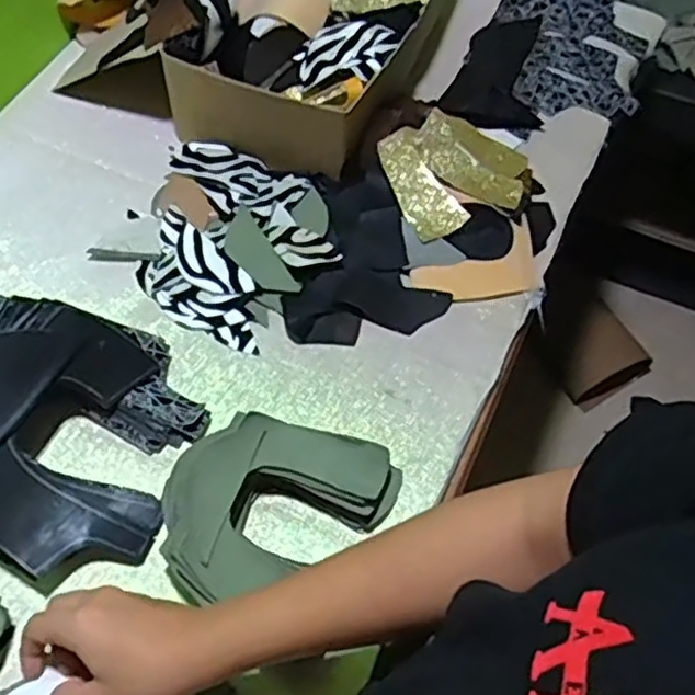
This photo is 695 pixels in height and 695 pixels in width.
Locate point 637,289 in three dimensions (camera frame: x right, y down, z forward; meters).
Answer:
(0.622, -0.124, 1.596)

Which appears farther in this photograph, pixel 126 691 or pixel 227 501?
pixel 227 501

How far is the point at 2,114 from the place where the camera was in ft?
2.621

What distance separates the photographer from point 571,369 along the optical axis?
1497 millimetres

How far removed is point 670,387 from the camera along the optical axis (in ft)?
4.913

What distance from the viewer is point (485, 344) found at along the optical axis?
2.243 ft

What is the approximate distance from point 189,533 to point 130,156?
43.0 cm

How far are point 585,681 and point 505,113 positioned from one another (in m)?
0.715

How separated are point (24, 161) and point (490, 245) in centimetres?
48.3

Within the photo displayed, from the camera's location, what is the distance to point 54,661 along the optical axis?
0.482 metres

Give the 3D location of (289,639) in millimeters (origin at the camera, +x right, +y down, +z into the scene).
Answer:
(-32, 162, 420)

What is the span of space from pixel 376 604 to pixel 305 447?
0.206 metres

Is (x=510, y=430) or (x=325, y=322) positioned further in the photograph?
(x=510, y=430)

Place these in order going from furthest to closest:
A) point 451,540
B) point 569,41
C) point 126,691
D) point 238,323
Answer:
point 569,41
point 238,323
point 126,691
point 451,540

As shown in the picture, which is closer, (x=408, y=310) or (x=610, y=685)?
(x=610, y=685)

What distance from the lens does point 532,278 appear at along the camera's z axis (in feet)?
2.353

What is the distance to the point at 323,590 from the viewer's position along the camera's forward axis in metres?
0.425

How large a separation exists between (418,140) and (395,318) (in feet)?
0.605

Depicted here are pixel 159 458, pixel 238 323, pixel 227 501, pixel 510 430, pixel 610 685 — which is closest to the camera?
pixel 610 685

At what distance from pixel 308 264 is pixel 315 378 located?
0.360ft

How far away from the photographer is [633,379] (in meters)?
1.486

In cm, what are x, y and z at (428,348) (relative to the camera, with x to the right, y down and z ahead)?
(7.4, 0.0, 68.5)

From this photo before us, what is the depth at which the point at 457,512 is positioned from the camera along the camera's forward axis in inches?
16.04
